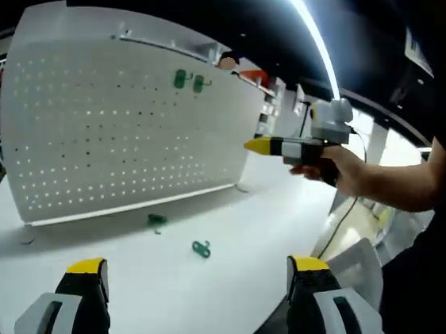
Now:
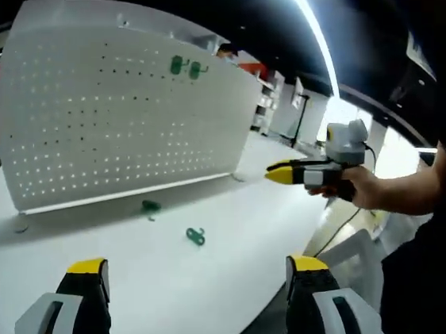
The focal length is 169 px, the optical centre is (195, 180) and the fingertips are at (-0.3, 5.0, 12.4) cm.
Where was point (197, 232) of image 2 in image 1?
[203, 245]
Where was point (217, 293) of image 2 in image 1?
[222, 303]
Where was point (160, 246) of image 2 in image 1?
[166, 259]
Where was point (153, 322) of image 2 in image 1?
[158, 331]
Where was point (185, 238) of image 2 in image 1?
[191, 251]
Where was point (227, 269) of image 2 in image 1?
[232, 280]
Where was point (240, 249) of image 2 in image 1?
[245, 260]
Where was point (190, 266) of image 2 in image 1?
[196, 279]
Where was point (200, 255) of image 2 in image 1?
[205, 268]
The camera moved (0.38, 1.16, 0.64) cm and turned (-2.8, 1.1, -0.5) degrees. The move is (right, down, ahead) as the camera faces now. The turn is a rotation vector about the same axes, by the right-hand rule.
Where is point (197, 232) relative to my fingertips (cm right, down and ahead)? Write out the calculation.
In image 1: (203, 245)
Lens distortion: small
With the camera's turn undone = (203, 245) rotated by (2.8, -1.1, 0.5) degrees = (199, 236)
Parallax in y = 236 − 232 = 4 px, too small to triangulate
Depth ≈ 32.0 cm
Right of the camera ≈ 0.5 cm
Down from the camera ≈ 10.2 cm
Offset = (right, down, depth) − fingertips = (0.5, 10.2, 32.0) − (-0.3, 5.0, 12.4) = (0.8, 5.2, 19.6) cm
Would the fingertips close on that exact spot? no
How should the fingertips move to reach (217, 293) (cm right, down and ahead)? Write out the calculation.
In image 1: (222, 303)
Lens distortion: too large to triangulate
Depth ≈ 22.6 cm
Right of the camera ≈ 3.5 cm
Down from the camera ≈ 18.1 cm
Offset = (right, down, depth) − fingertips = (3.5, 18.1, 22.6) − (-0.3, 5.0, 12.4) = (3.8, 13.1, 10.2) cm
Would the fingertips close on that exact spot? no
